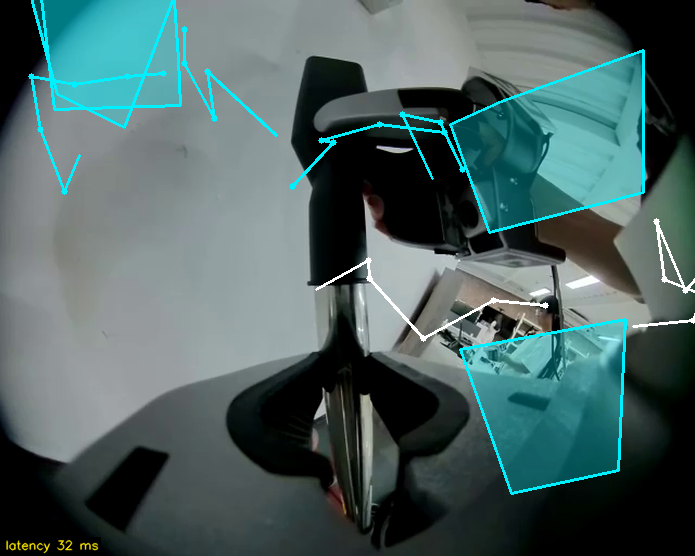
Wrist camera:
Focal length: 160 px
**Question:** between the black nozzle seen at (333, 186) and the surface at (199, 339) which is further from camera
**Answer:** The surface at (199, 339).

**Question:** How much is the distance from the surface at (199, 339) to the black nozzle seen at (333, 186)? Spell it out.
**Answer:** Twenty-seven centimetres.

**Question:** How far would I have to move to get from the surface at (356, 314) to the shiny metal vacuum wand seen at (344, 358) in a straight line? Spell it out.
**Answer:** Three centimetres.

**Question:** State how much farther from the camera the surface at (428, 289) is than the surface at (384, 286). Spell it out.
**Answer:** Forty centimetres.

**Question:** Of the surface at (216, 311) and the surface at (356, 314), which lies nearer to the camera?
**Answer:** The surface at (356, 314).

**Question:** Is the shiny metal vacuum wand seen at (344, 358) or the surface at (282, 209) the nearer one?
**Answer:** The shiny metal vacuum wand seen at (344, 358).

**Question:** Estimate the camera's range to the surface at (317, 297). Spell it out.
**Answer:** Ten centimetres.

